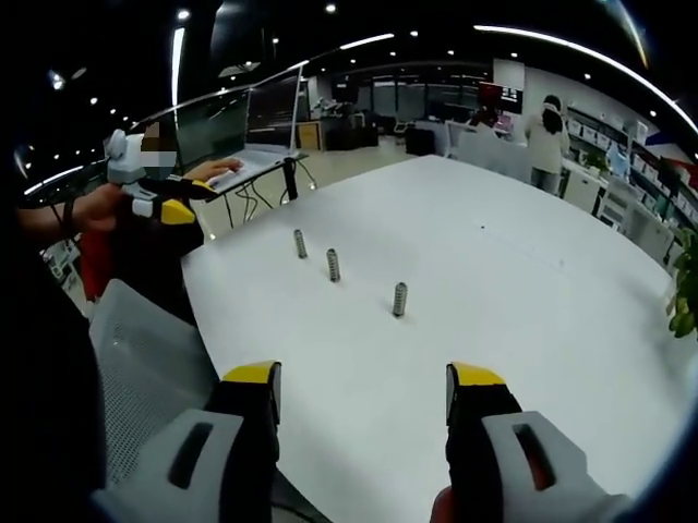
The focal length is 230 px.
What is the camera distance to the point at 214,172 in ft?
1.389

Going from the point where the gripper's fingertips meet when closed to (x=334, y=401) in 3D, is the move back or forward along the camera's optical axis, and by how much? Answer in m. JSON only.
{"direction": "forward", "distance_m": 0.098}

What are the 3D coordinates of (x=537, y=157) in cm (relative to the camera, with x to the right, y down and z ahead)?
(179.8, -109.5, 159.8)

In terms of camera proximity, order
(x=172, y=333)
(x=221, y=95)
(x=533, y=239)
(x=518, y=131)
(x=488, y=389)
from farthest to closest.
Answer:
(x=221, y=95), (x=518, y=131), (x=533, y=239), (x=172, y=333), (x=488, y=389)

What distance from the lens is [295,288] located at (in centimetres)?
36.8

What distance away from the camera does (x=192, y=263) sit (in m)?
0.446

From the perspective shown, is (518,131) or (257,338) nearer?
(257,338)

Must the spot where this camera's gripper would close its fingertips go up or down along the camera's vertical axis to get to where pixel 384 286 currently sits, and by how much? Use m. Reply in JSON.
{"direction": "up", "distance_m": 0.031}

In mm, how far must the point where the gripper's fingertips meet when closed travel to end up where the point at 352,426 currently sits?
130

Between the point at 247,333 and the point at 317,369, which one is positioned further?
the point at 247,333

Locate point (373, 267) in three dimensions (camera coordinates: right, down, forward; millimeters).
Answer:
(27, 2, 396)

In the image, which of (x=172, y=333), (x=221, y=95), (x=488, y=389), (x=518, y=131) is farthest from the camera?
(x=221, y=95)

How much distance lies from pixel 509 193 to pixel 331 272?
724 mm

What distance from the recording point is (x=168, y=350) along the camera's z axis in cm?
21.3

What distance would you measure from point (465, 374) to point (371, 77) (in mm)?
6365

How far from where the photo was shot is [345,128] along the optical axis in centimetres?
450.9

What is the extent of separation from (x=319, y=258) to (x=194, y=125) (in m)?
6.006

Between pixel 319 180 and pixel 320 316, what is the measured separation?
10.237 ft

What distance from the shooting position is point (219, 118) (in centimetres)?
402.2

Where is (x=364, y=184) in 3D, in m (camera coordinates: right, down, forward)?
(0.023, -0.268, 0.723)

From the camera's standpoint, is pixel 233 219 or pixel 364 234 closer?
pixel 364 234

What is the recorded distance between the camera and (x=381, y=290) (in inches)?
13.95

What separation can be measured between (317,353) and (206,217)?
308.4 cm

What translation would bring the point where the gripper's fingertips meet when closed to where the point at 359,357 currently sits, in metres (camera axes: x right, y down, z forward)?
(-0.002, 0.050, 0.142)

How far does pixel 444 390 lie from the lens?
223 mm

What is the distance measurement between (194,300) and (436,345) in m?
0.417

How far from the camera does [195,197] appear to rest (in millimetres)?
277
